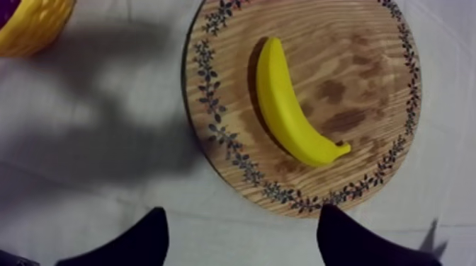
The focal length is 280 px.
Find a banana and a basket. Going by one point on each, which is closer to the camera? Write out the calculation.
Banana: pixel (287, 106), depth ≈ 26.7 cm
Basket: pixel (32, 25), depth ≈ 15.1 cm
Depths: 15.1 < 26.7
Answer: basket
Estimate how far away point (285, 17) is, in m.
0.29
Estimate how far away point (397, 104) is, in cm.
33.6
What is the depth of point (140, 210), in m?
0.28
